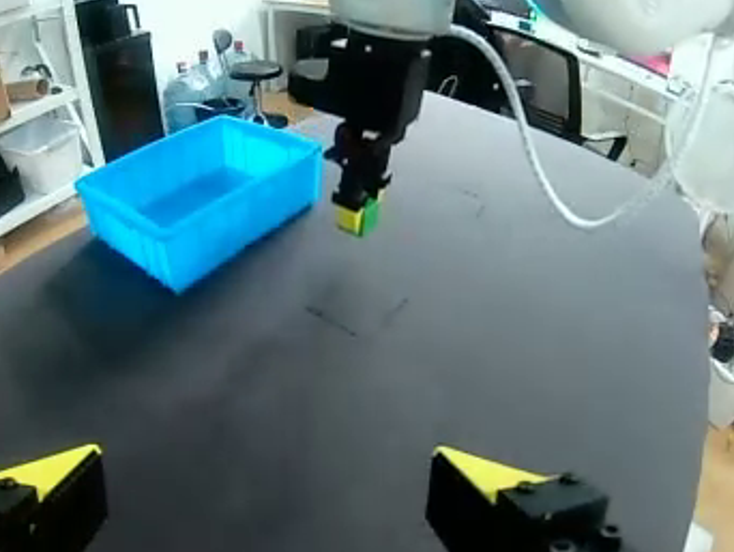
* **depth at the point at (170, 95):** 1.992 metres
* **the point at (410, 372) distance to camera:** 0.346 metres
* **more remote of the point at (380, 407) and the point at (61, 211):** the point at (61, 211)
